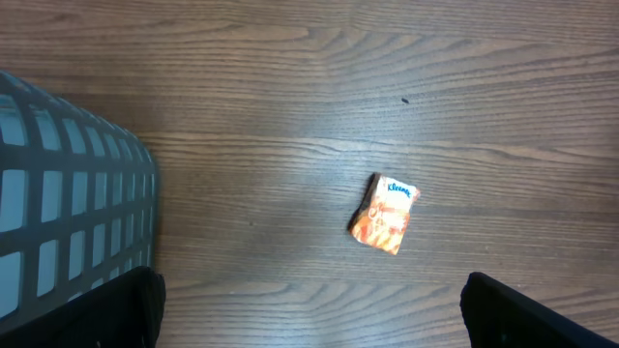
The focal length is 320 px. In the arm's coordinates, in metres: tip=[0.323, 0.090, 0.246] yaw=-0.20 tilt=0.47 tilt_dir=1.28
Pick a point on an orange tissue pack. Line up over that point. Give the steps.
Orange tissue pack: at (384, 213)
Going straight down, the gripper lands at: (298, 207)
Error right in the image: about 0.087 m
Error up in the image: about -0.002 m
Image right, in the arm's axes = (cos(yaw), sin(yaw)) = (cos(-0.20), sin(-0.20)) = (0.980, -0.199)
Image up, in the arm's axes = (-sin(yaw), cos(yaw)) = (0.199, 0.980)
Move = error right * image right + error up * image up = 0.087 * (0.980, -0.199) + (-0.002) * (0.199, 0.980) = (0.085, -0.019) m
Target = tip + move = (0.323, 0.090) + (0.085, -0.019) = (0.408, 0.071) m
Length of the move = sqrt(0.085^2 + (-0.019)^2) = 0.087 m
Lined up before the move (within 0.02 m)? 0.087 >= 0.02, so no
